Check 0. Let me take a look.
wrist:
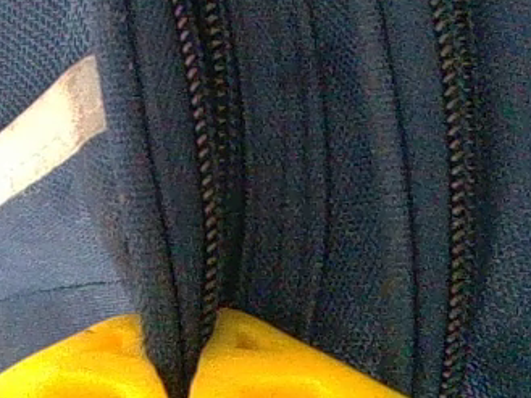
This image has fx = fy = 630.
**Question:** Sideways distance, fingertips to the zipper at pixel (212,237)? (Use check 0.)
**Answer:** 0.3cm right to line up with the zipper at pixel (212,237).

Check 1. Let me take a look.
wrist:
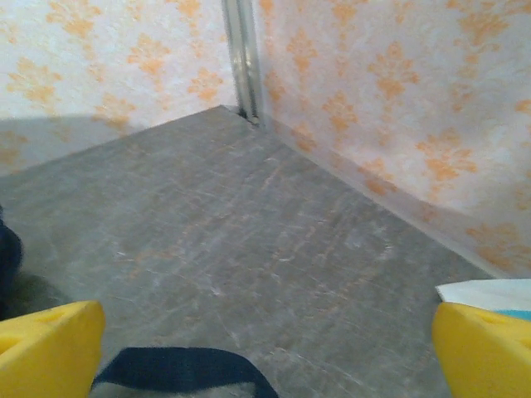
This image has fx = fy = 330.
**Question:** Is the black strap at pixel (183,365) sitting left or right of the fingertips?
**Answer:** From what I can see, left.

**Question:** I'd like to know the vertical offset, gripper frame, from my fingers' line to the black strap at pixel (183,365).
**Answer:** That's 10.2cm down, gripper frame.

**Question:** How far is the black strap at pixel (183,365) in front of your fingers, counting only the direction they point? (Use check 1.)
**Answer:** Around 6.0cm forward.

